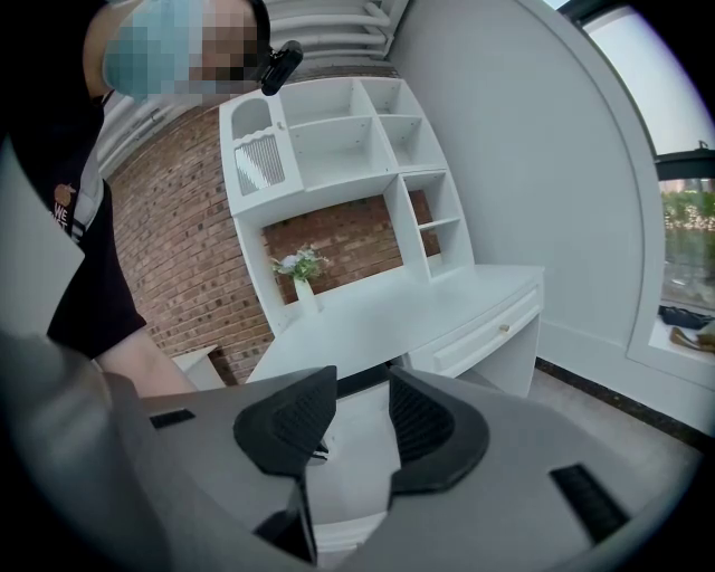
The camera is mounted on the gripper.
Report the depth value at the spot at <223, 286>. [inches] I'd say 33.6 in.
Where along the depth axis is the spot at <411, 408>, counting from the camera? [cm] That's 7.8 cm.
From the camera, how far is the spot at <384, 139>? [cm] Close to 64.3 cm.
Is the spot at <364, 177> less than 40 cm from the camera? No.
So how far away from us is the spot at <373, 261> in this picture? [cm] I'd estimate 101.1 cm.
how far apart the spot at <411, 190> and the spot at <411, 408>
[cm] Approximately 108.3 cm.
